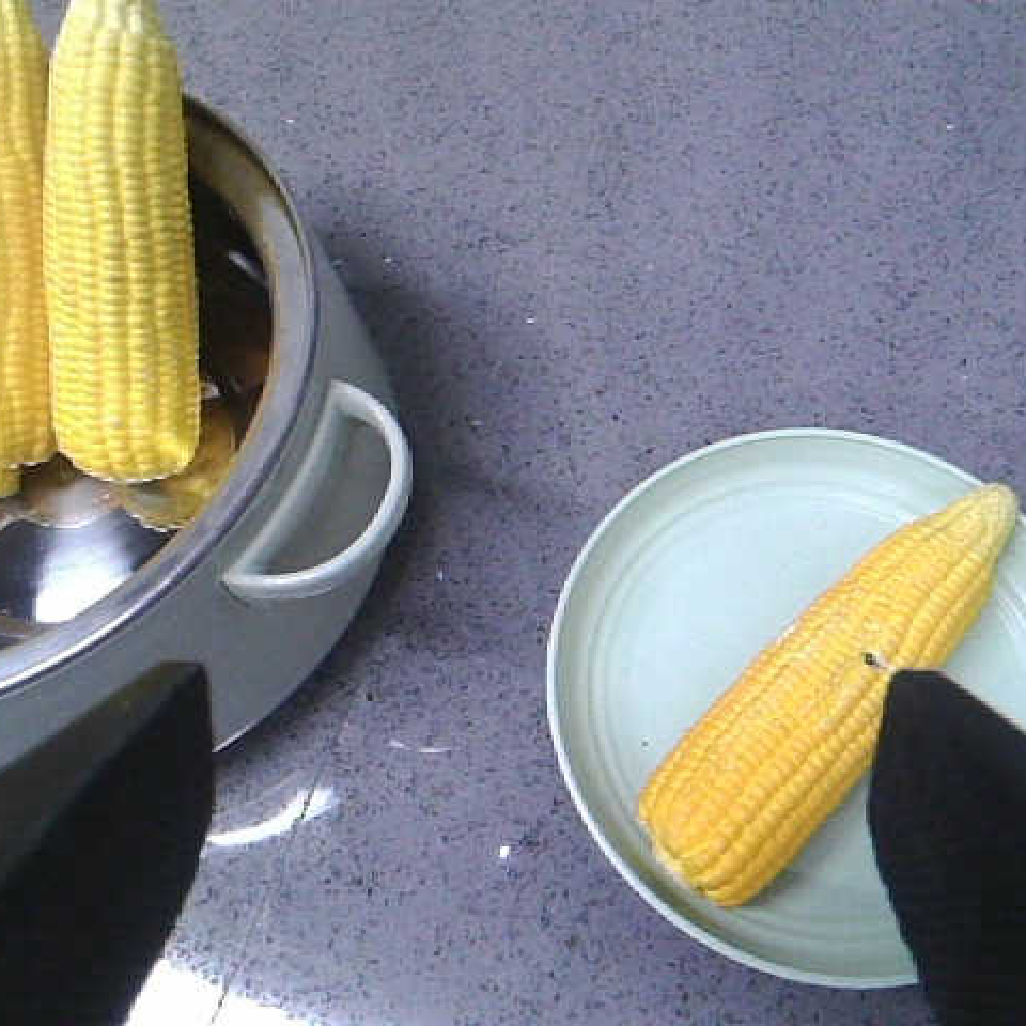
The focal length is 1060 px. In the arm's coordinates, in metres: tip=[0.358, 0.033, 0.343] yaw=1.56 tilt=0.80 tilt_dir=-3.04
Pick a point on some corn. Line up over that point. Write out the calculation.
Corn: pixel (783, 747)
Going straight down, the gripper lands at: (624, 898)
Offset right in the picture ≈ 0.053 m
Offset up in the picture ≈ 0.043 m
Picture right, in the arm's axes = (cos(yaw), sin(yaw)) = (cos(1.56), sin(1.56)) = (0.011, 1.000)
Picture up, in the arm's axes = (-sin(yaw), cos(yaw)) = (-1.000, 0.011)
Move = offset right * picture right + offset up * picture up = 0.053 * (0.011, 1.000) + 0.043 * (-1.000, 0.011) = (-0.042, 0.053) m
Target = tip + move = (0.358, 0.033) + (-0.042, 0.053) = (0.316, 0.086) m
Length of the move = sqrt((-0.042)^2 + 0.053^2) = 0.068 m
Already lined up (within 0.02 m)? 0.068 >= 0.02, so no
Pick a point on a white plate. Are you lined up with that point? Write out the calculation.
White plate: pixel (727, 543)
Going straight down, the gripper lands at: (624, 898)
Offset right in the picture ≈ 0.043 m
Offset up in the picture ≈ 0.128 m
Picture right, in the arm's axes = (cos(yaw), sin(yaw)) = (cos(1.56), sin(1.56)) = (0.011, 1.000)
Picture up, in the arm's axes = (-sin(yaw), cos(yaw)) = (-1.000, 0.011)
Move = offset right * picture right + offset up * picture up = 0.043 * (0.011, 1.000) + 0.128 * (-1.000, 0.011) = (-0.128, 0.044) m
Target = tip + move = (0.358, 0.033) + (-0.128, 0.044) = (0.230, 0.077) m
Length of the move = sqrt((-0.128)^2 + 0.044^2) = 0.135 m
Lined up (within 0.02 m)? 0.135 >= 0.02, so no
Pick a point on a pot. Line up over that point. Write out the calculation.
Pot: pixel (20, 608)
Going straight down, the gripper lands at: (624, 898)
Offset right in the picture ≈ -0.227 m
Offset up in the picture ≈ 0.100 m
Picture right, in the arm's axes = (cos(yaw), sin(yaw)) = (cos(1.56), sin(1.56)) = (0.011, 1.000)
Picture up, in the arm's axes = (-sin(yaw), cos(yaw)) = (-1.000, 0.011)
Move = offset right * picture right + offset up * picture up = -0.227 * (0.011, 1.000) + 0.100 * (-1.000, 0.011) = (-0.102, -0.226) m
Target = tip + move = (0.358, 0.033) + (-0.102, -0.226) = (0.256, -0.193) m
Length of the move = sqrt((-0.102)^2 + (-0.226)^2) = 0.248 m
Already lined up (within 0.02 m)? 0.248 >= 0.02, so no
